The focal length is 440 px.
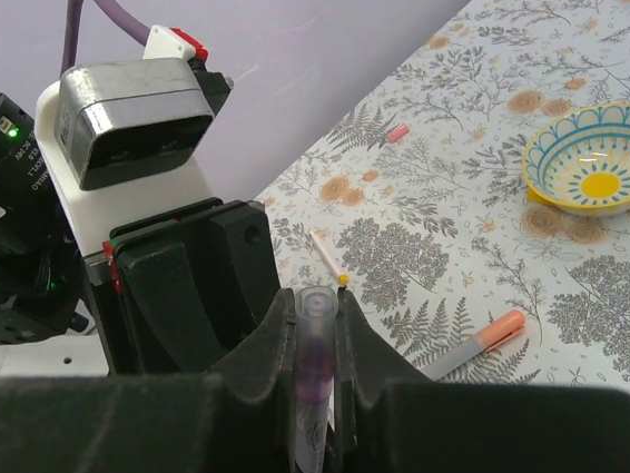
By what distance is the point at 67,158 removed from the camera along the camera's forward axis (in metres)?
0.149

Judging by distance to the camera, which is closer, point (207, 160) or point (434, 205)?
point (434, 205)

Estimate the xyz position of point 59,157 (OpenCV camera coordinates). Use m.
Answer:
(-0.089, -0.027, 0.153)

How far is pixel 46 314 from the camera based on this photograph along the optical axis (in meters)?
0.249

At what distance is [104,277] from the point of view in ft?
0.523

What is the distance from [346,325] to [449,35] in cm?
70.4

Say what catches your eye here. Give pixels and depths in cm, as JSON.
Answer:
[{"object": "translucent purplish pen cap", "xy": [314, 346], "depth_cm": 11.9}, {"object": "orange-capped pen", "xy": [473, 346], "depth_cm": 37.5}, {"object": "pink cap", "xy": [396, 132], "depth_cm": 60.5}]

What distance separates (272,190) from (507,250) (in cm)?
37.9

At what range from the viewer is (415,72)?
0.677 m

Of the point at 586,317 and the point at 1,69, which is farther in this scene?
the point at 1,69

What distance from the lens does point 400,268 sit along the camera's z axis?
48.5cm

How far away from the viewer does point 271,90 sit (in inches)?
26.42

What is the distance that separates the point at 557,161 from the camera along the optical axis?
0.433 metres

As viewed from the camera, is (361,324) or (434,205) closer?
(361,324)

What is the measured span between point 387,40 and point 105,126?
0.686 m

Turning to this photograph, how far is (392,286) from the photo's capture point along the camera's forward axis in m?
0.478

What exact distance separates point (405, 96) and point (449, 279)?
0.330m

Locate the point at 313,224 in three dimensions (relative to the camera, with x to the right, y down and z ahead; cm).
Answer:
(-0.2, -1.7, 60.0)
